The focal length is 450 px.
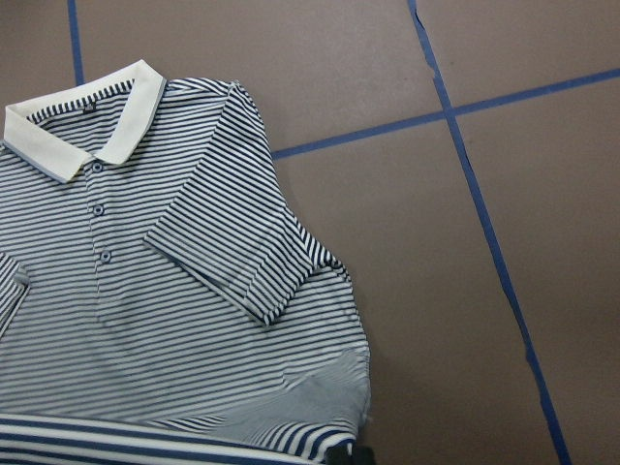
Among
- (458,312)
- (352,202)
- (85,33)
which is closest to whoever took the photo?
(458,312)

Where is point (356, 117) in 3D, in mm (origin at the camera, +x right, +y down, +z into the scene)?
(50, -124, 488)

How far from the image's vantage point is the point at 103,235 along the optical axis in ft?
1.54

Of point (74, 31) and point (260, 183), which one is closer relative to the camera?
point (260, 183)

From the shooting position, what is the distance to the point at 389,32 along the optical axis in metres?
0.51

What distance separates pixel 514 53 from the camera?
49.6 centimetres

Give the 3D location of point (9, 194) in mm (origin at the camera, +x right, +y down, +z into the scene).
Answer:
(-332, -41, 492)

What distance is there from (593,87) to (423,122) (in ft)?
0.61

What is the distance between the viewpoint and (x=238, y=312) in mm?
442

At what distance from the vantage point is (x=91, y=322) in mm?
447

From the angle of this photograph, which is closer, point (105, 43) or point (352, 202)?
point (352, 202)

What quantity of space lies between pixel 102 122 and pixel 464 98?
1.324 feet

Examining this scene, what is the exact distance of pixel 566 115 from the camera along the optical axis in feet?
1.56

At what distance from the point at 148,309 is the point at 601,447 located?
437 millimetres

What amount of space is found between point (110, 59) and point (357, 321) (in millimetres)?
414

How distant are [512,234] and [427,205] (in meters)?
0.09

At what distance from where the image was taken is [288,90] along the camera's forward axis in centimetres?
50.2

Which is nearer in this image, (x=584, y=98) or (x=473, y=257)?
(x=473, y=257)

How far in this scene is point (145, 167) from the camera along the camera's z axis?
48.9cm

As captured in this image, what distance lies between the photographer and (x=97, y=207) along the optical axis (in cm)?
47.5

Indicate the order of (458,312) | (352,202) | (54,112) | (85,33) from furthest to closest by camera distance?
(85,33), (54,112), (352,202), (458,312)

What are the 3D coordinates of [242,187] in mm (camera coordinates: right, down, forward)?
(-72, -46, 471)

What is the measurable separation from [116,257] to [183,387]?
0.490ft
